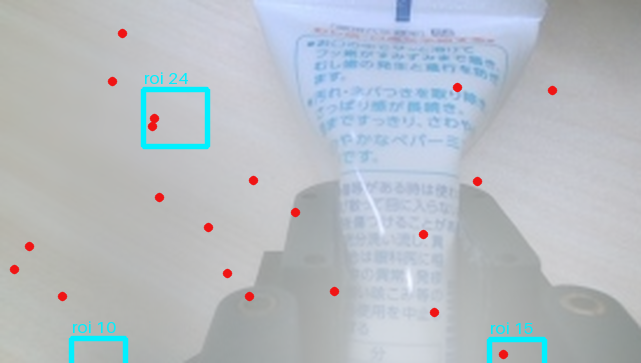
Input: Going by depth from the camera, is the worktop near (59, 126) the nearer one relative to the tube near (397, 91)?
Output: no
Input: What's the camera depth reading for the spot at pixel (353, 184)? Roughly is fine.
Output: 9 cm
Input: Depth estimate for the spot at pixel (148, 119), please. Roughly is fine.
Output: 14 cm
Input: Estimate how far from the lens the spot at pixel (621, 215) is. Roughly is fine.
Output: 12 cm
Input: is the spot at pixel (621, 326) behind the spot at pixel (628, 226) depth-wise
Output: no
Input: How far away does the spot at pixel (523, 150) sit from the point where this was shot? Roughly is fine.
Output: 12 cm
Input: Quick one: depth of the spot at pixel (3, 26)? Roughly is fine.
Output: 14 cm
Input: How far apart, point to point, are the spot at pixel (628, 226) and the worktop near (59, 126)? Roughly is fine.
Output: 15 cm
